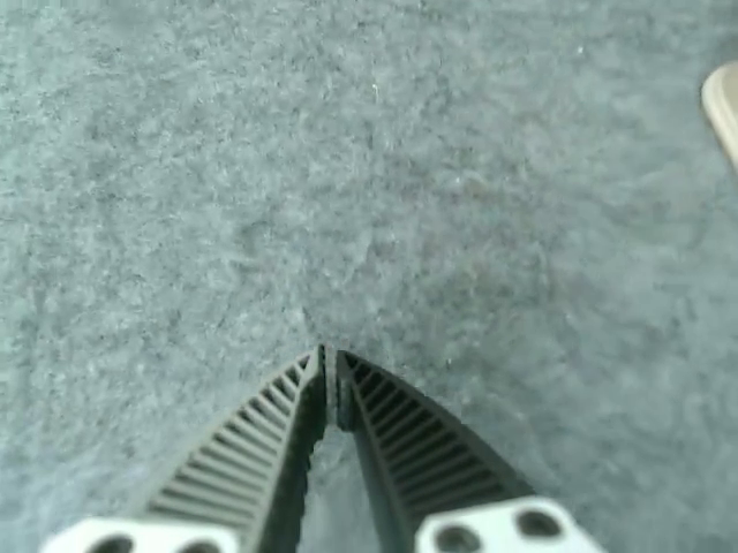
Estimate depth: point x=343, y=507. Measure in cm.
about 14.6 cm
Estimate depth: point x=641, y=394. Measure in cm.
about 16.1 cm
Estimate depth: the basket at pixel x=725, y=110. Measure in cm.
about 19.2 cm
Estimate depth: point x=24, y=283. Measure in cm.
about 17.0 cm
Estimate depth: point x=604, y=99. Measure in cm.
about 20.5 cm
